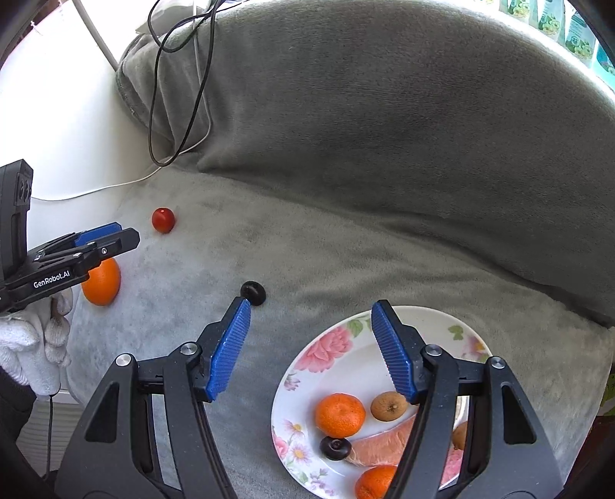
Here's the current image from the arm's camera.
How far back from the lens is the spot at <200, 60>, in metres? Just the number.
0.144

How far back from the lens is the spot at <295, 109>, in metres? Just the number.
0.158

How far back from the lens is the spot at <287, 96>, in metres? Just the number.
0.151

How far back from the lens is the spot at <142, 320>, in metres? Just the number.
0.224

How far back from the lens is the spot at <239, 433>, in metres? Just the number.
0.158

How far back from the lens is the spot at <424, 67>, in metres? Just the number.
0.086

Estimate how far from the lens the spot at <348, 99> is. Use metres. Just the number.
0.130

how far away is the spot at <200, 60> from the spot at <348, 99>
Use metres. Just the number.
0.139

